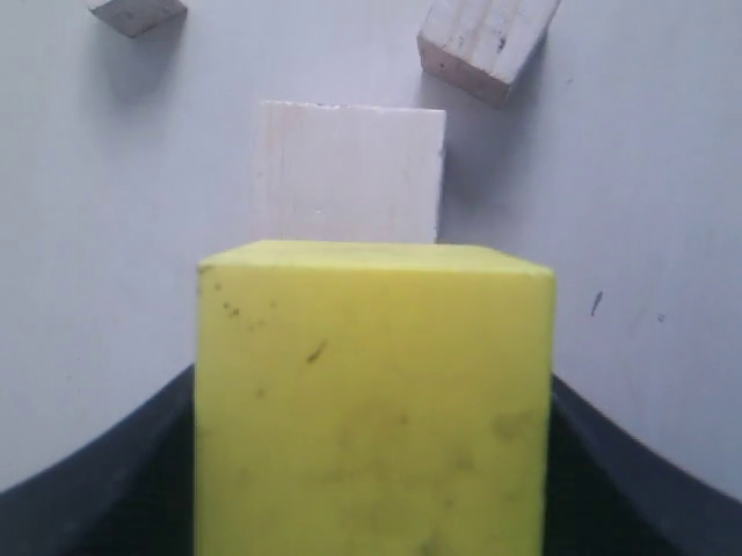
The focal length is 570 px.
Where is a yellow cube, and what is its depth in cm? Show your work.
Location: (375, 377)
Edges: (196, 398), (548, 398)
Size in the image = 548 - 196 = 352 px
Physical size ≈ 5.4 cm
Distance from the camera = focal length · physical size / size in the image = 570 · 5.4 / 352 = 8.7 cm
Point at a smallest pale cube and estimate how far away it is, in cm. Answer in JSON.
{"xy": [475, 43], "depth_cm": 25.8}
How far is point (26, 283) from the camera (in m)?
0.345
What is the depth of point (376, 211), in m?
0.234
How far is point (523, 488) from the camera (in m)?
0.088
